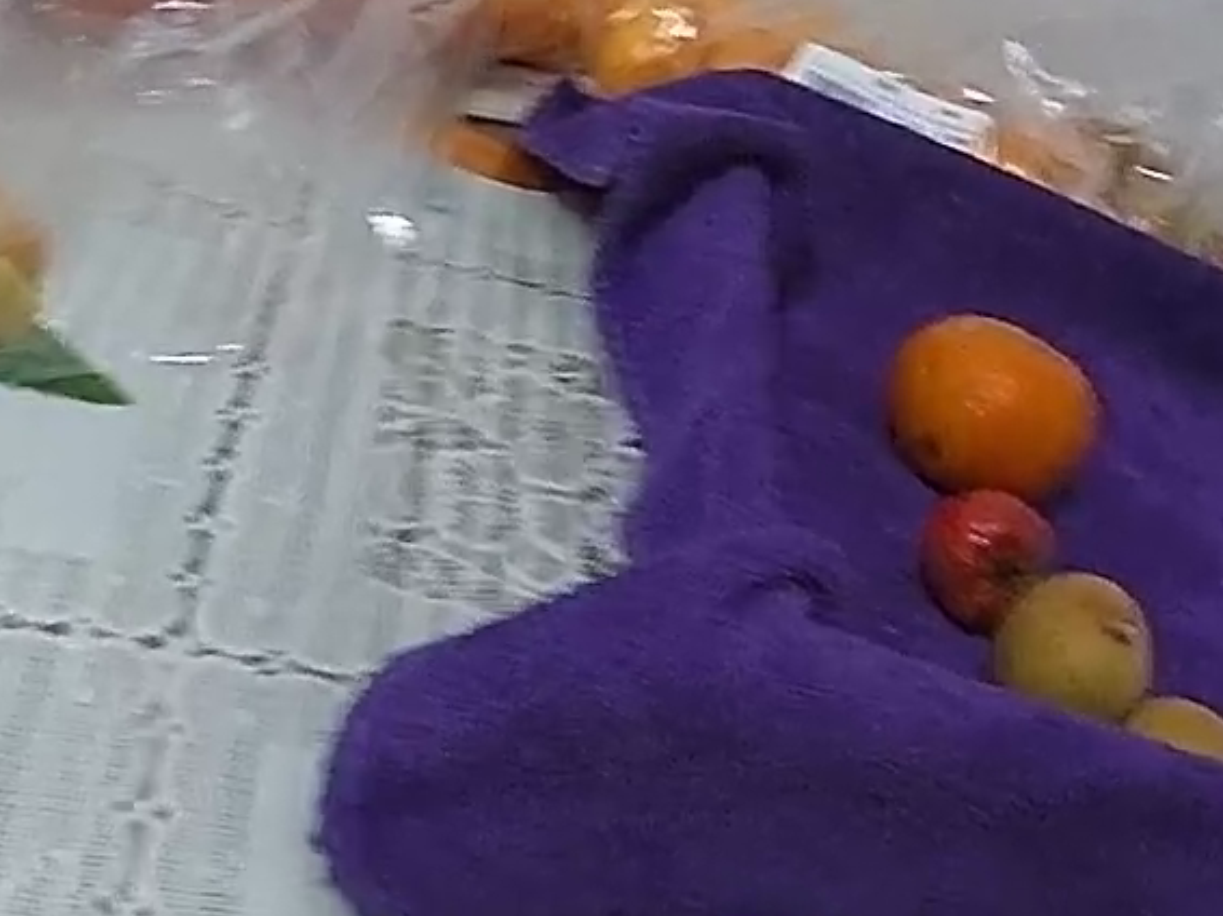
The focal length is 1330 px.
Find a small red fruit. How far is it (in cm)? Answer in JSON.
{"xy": [990, 549], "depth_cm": 22.2}
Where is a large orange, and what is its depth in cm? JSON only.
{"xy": [990, 402], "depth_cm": 24.7}
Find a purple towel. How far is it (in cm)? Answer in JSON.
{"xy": [750, 733], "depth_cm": 15.5}
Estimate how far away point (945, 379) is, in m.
0.249
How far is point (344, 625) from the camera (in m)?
0.182
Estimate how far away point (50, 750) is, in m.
0.149
